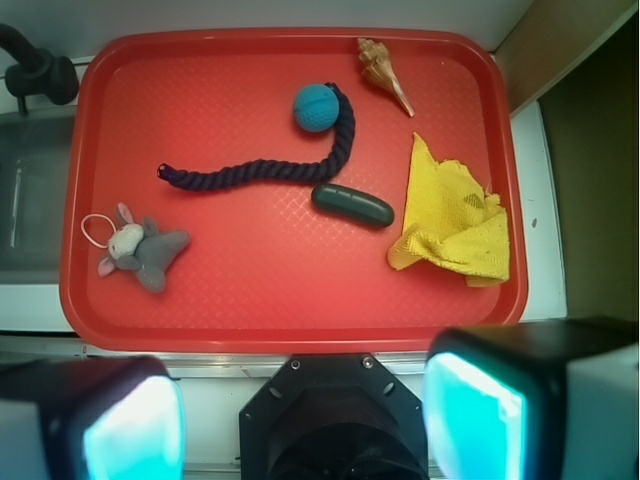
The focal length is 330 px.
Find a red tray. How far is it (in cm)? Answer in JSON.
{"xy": [291, 301], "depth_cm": 28.5}
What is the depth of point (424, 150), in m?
0.30
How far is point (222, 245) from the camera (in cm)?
29.0
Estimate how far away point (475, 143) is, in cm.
30.1
